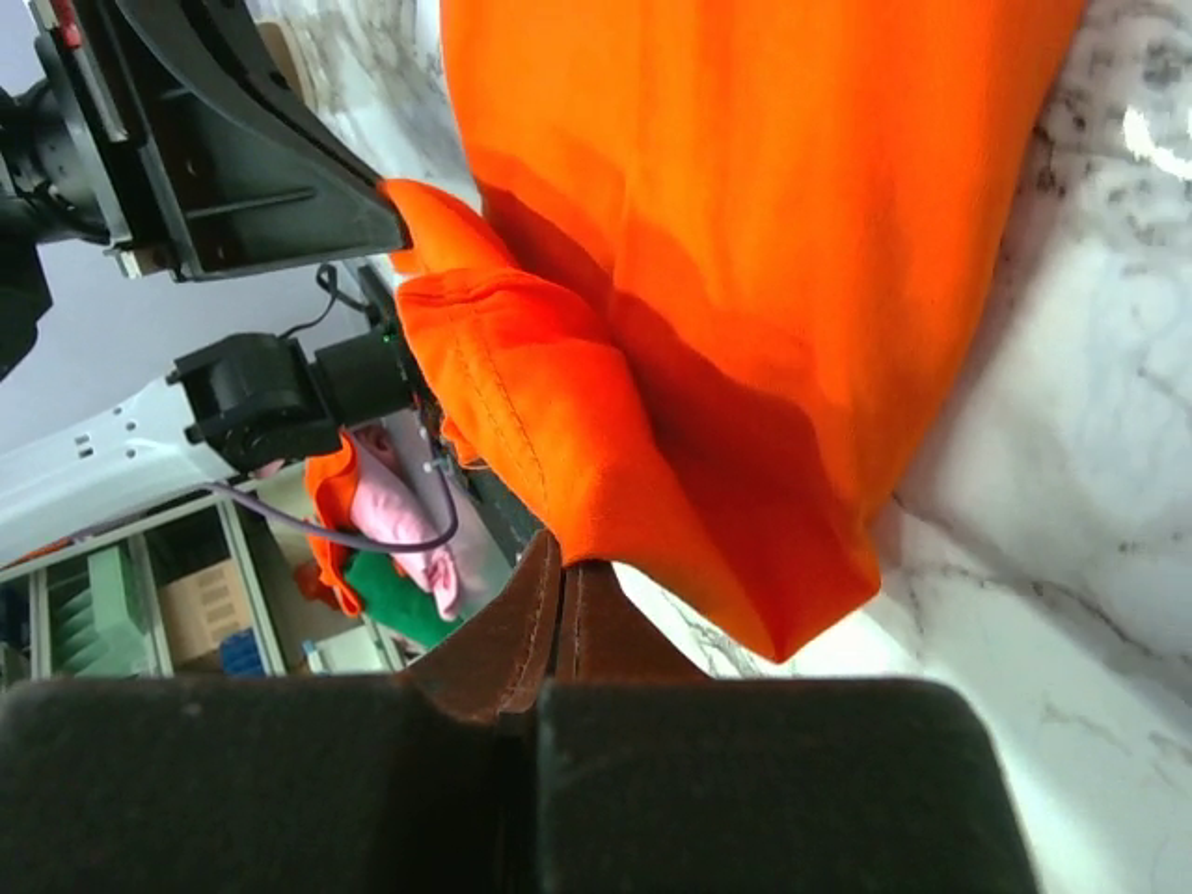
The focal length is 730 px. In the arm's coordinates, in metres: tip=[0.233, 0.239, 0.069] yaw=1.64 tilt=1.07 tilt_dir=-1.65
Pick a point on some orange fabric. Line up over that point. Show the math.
Orange fabric: at (747, 196)
Spot straight below the gripper: (704, 489)
Error right in the picture ≈ -0.008 m, ignoring height (the point only appears right of the landing spot because of the viewpoint)
Error up in the picture ≈ 0.062 m
Picture right, in the arm's axes = (cos(yaw), sin(yaw)) = (cos(1.64), sin(1.64)) = (-0.069, 0.998)
Picture up, in the arm's axes = (-sin(yaw), cos(yaw)) = (-0.998, -0.069)
Move = error right × picture right + error up × picture up = -0.008 × (-0.069, 0.998) + 0.062 × (-0.998, -0.069) = (-0.061, -0.012) m
New position = tip + move = (0.233, 0.239) + (-0.061, -0.012) = (0.172, 0.227) m
Length of the move = √((-0.061)² + (-0.012)²) = 0.062 m
Already lined up (within 0.02 m)? 0.062 ≥ 0.02, so no
